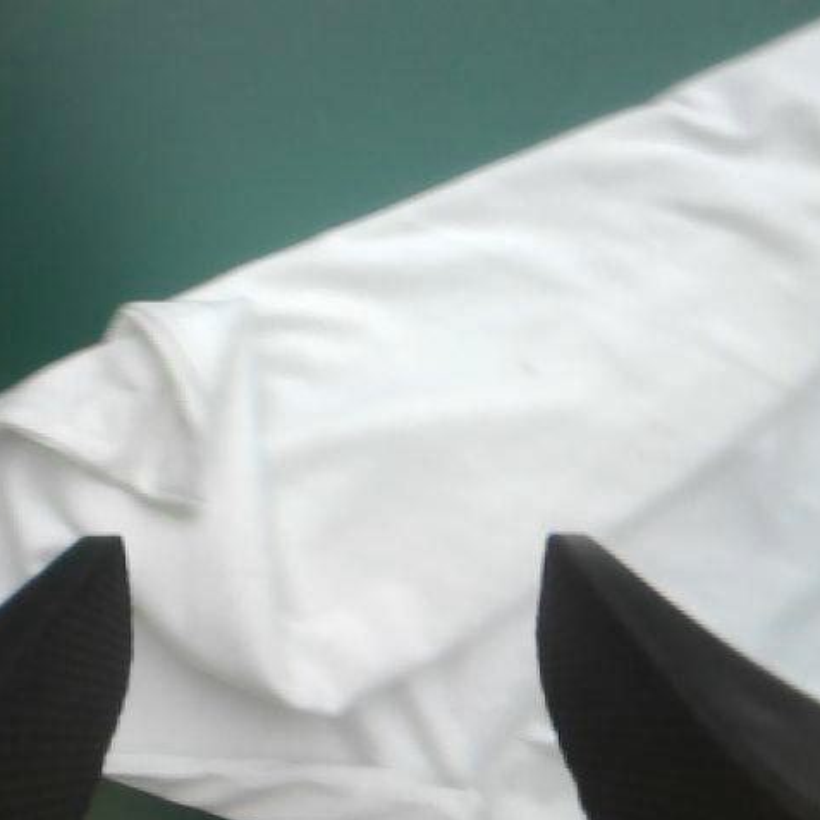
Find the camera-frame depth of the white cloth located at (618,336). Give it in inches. Around 12.7 inches
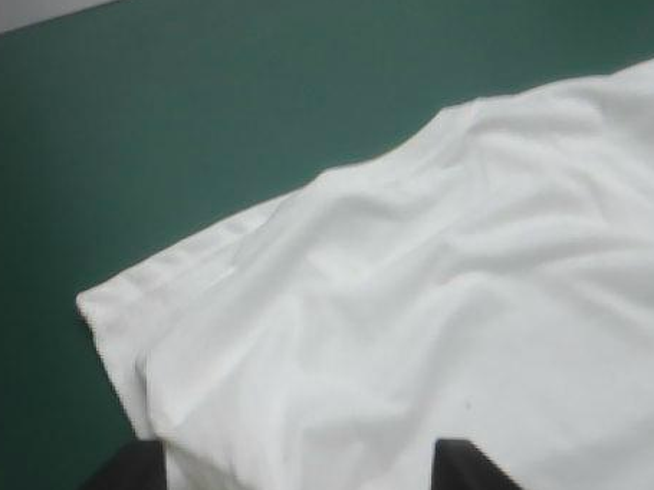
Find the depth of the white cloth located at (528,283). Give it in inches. Around 18.8 inches
